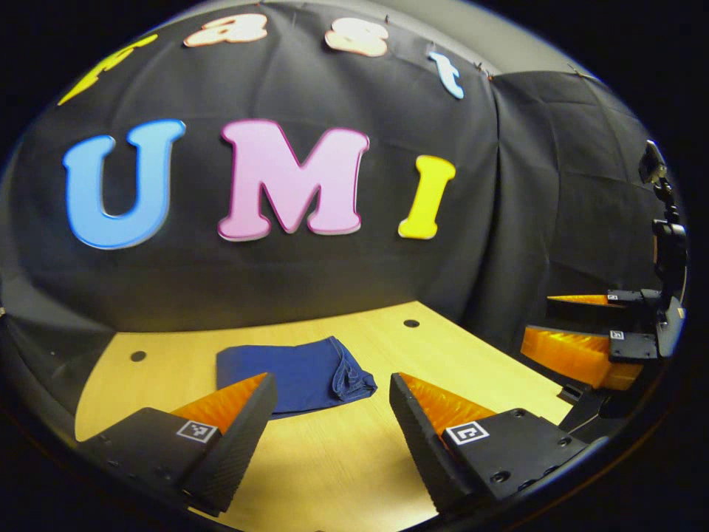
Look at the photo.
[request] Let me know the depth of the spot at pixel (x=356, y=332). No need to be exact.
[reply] 27 inches
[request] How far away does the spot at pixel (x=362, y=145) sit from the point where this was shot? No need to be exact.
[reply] 20 inches
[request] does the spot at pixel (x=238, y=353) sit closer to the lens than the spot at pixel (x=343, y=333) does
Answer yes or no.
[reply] Yes
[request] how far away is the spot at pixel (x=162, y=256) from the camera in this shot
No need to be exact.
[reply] 16 inches
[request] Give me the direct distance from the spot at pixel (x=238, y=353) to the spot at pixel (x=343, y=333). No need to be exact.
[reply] 12 inches
